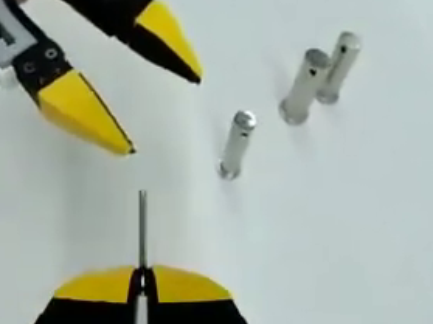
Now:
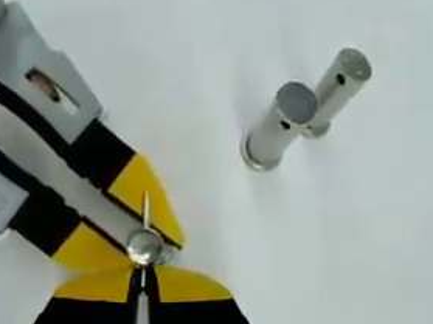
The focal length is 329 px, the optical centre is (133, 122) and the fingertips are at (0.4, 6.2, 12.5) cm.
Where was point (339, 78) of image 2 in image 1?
[342, 49]
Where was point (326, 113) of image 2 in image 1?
[337, 81]
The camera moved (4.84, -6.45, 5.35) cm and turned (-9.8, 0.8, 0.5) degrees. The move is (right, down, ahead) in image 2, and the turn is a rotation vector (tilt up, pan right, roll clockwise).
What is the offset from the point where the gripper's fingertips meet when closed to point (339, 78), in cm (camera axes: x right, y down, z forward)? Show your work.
Same point in image 1: (342, 49)
Lens distortion: too large to triangulate
Estimated depth: about 13.3 cm
Right of the camera: about 9.8 cm
Down from the camera: about -2.1 cm
From the fingertips = (right, down, depth) - fingertips = (9.8, -2.1, 13.3) - (0.4, 6.2, 12.5) = (9.4, -8.3, 0.8) cm
If I closed now, would that point be between the fingertips? no
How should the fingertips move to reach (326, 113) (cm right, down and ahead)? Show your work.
Same point in image 1: (337, 81)
Lens distortion: too large to triangulate
Estimated depth: about 15.9 cm
Right of the camera: about 10.7 cm
Down from the camera: about -0.5 cm
From the fingertips = (right, down, depth) - fingertips = (10.7, -0.5, 15.9) - (0.4, 6.2, 12.5) = (10.3, -6.7, 3.4) cm
If I closed now, would that point be between the fingertips? no
